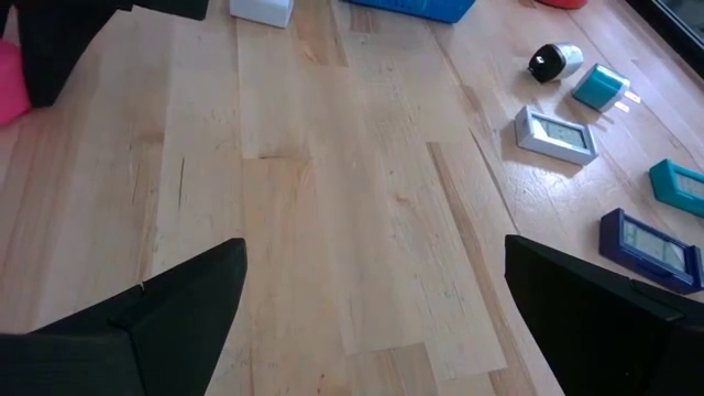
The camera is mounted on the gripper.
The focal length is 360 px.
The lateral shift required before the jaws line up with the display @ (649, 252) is 19.6 centimetres to the right.
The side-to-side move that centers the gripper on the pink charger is 20.1 centimetres to the left.
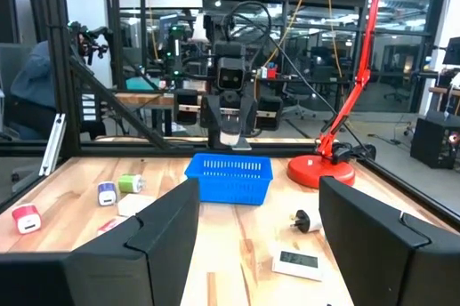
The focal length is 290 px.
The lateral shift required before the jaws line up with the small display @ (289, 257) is 5.6 centimetres to the right.
